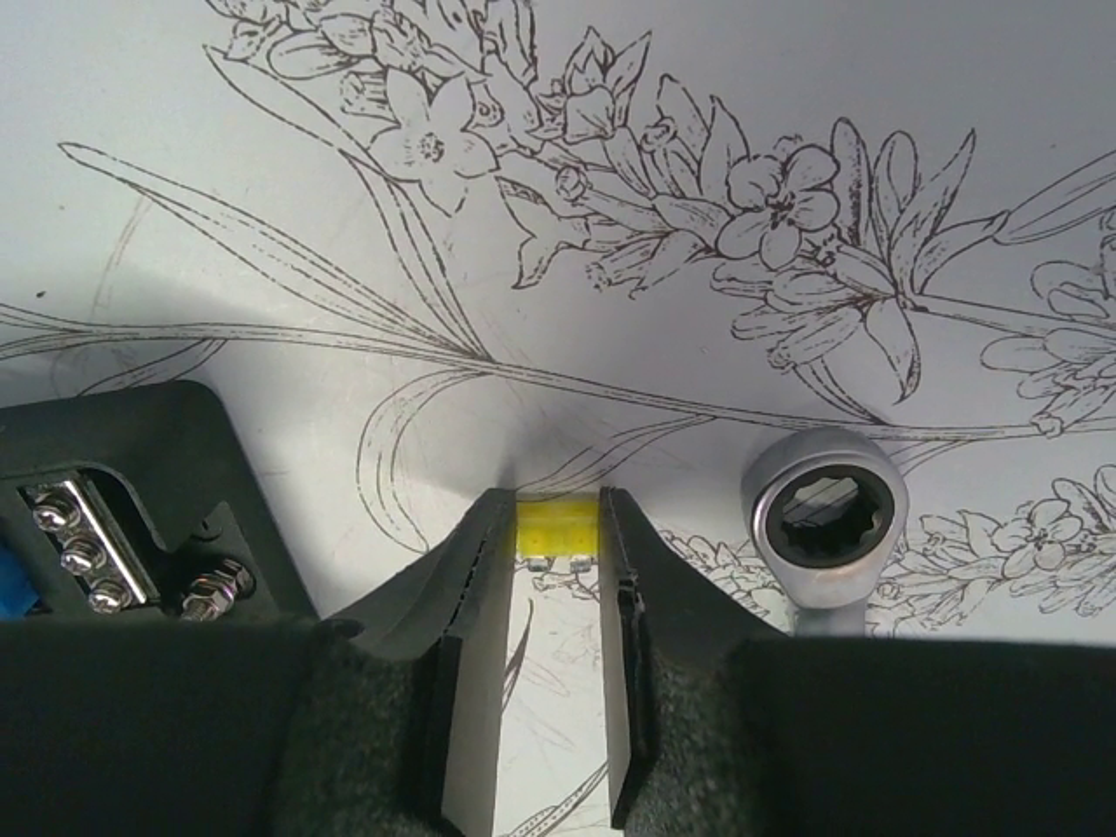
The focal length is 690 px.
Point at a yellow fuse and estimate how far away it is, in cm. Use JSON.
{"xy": [555, 530], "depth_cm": 15.0}
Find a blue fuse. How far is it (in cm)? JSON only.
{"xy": [18, 593], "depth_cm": 12.9}
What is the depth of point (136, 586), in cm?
13.3
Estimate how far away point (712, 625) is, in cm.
7.7
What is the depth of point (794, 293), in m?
0.129
